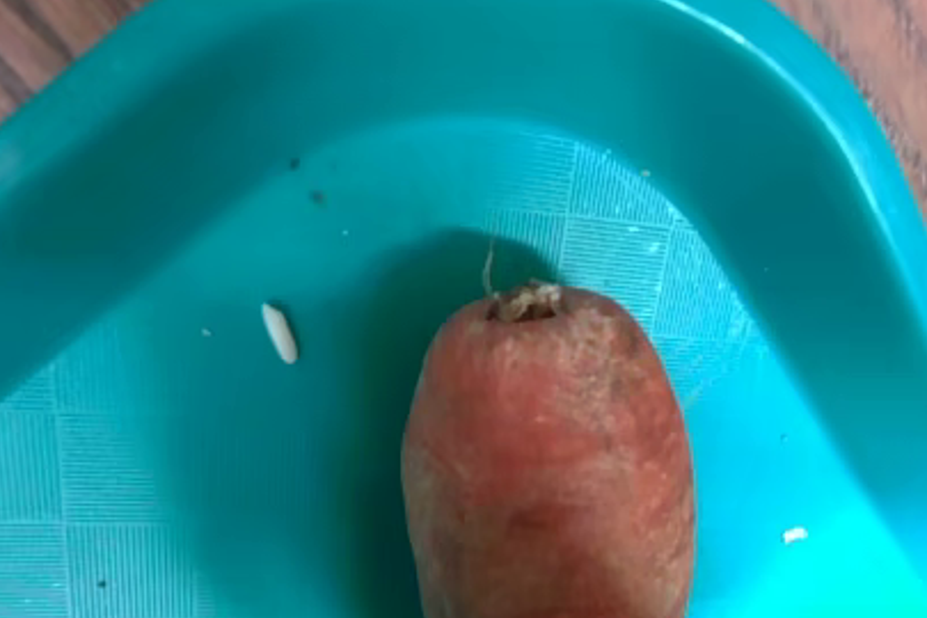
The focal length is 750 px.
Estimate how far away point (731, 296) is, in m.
0.093
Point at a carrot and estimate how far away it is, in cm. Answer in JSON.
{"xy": [548, 470], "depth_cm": 7.0}
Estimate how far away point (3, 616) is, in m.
0.084
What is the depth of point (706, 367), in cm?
9.6
